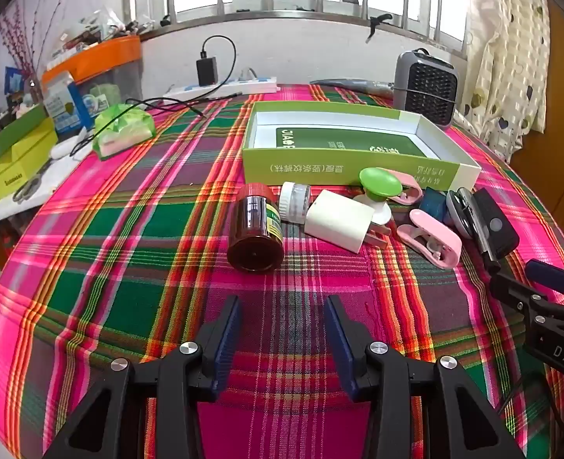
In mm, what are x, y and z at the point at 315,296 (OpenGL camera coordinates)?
(19, -37, -129)

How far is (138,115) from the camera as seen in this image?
0.904 feet

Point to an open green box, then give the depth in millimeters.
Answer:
(345, 167), 188 millimeters

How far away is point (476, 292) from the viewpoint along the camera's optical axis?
0.123 meters

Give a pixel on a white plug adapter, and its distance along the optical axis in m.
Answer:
(339, 221), 0.144 m

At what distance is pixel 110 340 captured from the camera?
104 millimetres

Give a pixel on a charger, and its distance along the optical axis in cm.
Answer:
[206,72], 42.2 cm

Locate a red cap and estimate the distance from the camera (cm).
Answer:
[255, 191], 15.0 cm

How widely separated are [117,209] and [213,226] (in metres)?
0.108

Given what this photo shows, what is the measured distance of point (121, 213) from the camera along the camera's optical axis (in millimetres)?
184

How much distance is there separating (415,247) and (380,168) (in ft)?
0.235

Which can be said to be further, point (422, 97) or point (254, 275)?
point (422, 97)

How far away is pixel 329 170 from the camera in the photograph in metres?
0.190

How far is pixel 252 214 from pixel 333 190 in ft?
0.304

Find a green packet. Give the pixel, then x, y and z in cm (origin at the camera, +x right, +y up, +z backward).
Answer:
[123,131], at (-21.6, 13.7, -25.7)

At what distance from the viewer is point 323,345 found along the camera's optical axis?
109 mm

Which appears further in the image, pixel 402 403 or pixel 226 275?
pixel 226 275

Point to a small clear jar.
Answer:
(296,202)

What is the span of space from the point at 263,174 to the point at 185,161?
0.355ft

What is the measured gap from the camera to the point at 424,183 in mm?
197

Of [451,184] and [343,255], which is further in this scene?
[451,184]

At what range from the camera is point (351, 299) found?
12.7 centimetres

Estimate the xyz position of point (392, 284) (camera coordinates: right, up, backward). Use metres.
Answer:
(0.067, -0.033, -0.133)
